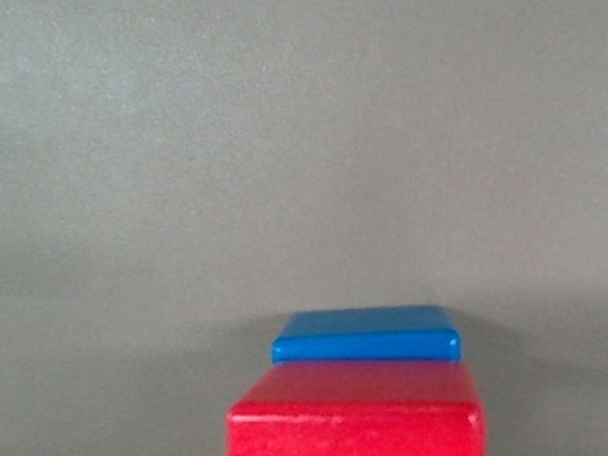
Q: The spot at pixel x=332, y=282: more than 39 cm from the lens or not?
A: no
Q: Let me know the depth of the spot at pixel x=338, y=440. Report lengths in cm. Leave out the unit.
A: 13.1
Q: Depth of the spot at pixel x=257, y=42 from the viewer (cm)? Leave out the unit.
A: 22.7
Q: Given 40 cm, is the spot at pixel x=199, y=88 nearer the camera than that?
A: yes
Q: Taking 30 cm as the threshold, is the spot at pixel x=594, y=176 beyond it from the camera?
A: no
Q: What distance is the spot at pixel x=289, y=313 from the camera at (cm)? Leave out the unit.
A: 23.0
